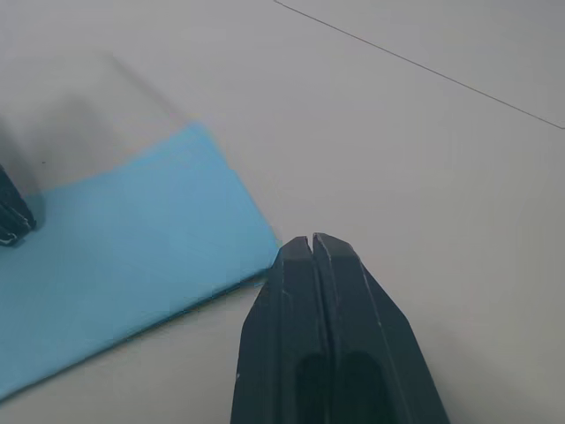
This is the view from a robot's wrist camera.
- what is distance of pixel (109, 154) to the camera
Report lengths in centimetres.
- I'd say 13.8 centimetres.
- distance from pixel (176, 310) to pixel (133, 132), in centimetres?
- Straight line: 8.9 centimetres.
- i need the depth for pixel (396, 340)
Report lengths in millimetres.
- That's 61 millimetres.
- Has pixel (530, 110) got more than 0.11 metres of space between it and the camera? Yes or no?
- yes
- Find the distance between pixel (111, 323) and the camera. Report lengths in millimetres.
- Looks like 90 millimetres.
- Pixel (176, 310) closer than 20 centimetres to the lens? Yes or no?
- yes
